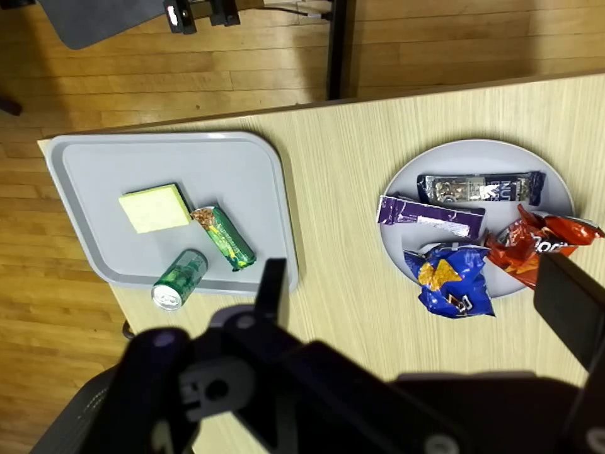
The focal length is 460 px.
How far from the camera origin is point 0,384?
2.744 meters

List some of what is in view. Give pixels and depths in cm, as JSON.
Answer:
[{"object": "grey tray", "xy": [101, 167], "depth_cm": 78.5}, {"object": "yellow sponge", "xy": [155, 209], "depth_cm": 77.5}, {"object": "green-wrapped bar", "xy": [224, 236], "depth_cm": 75.8}, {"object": "green can", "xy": [179, 277], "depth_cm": 76.6}, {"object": "purple-wrapped bar", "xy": [433, 215], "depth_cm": 62.9}, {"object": "blue chip bag", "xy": [454, 280], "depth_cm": 64.0}]

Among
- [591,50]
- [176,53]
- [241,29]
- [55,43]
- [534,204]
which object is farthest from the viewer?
[55,43]

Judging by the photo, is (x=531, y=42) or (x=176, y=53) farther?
(x=176, y=53)

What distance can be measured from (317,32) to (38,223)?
56.60 inches

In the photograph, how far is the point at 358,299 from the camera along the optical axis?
788 mm

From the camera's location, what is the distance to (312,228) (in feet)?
2.418

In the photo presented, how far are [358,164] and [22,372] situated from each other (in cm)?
268.6

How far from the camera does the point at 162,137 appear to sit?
0.710 meters

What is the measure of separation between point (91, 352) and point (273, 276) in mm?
2510

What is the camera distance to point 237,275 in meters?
0.830

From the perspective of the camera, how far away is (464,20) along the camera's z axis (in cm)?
114.6

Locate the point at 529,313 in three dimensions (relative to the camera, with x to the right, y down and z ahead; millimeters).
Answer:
(357, 136, 709)

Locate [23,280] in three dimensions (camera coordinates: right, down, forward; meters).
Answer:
(-1.286, 0.245, 2.197)

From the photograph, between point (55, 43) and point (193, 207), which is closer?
point (193, 207)

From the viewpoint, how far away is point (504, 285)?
0.688m

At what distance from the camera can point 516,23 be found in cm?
111.7

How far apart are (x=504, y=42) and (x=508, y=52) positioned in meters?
0.028
